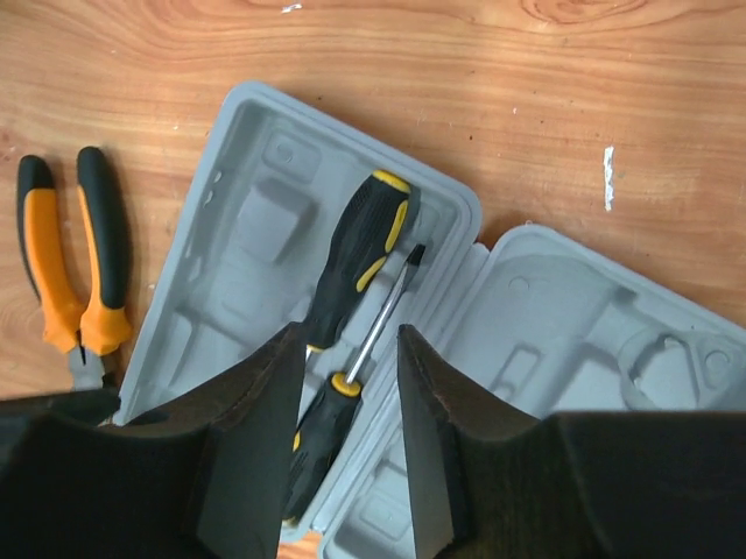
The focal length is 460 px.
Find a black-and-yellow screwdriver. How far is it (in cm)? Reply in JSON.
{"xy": [371, 221], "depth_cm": 18.7}
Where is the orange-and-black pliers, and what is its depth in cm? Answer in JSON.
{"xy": [89, 334], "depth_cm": 23.7}
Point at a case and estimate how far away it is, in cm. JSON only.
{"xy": [557, 328], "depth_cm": 19.6}
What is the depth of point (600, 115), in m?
0.182
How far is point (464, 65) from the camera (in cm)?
19.0
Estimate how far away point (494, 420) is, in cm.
7.3
